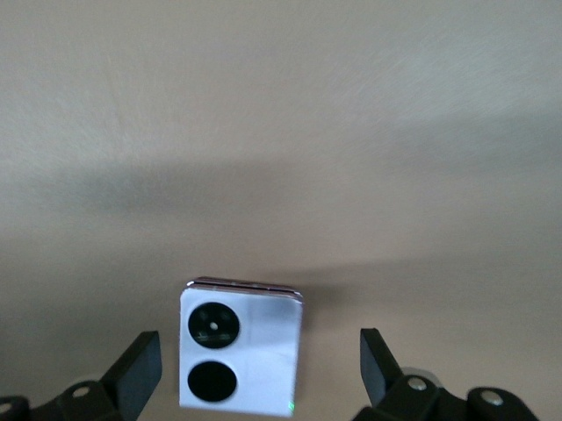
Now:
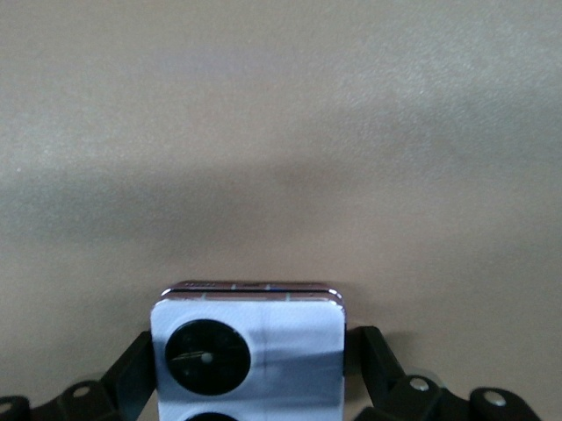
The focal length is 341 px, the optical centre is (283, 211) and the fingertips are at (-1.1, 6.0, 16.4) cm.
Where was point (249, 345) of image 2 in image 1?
[240, 321]
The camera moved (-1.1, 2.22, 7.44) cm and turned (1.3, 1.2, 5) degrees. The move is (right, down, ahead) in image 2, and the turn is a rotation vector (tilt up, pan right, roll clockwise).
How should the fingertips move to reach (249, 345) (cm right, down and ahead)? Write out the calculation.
Same point in image 1: (240, 321)
Lens distortion: small, but the shift is too small to rely on once the turn is undone
Depth ≈ 12.7 cm
Right of the camera = (x − centre x) × depth / focal length = (249 − 283) × 12.7 / 341 = -1.3 cm
Down from the camera = (y − centre y) × depth / focal length = (345 − 211) × 12.7 / 341 = 5.0 cm
Offset = (right, down, depth) − fingertips = (-1.3, 5.0, 12.7) − (-1.1, 6.0, 16.4) = (-0.2, -1.0, -3.7) cm
If I closed now, would that point be between the fingertips? maybe
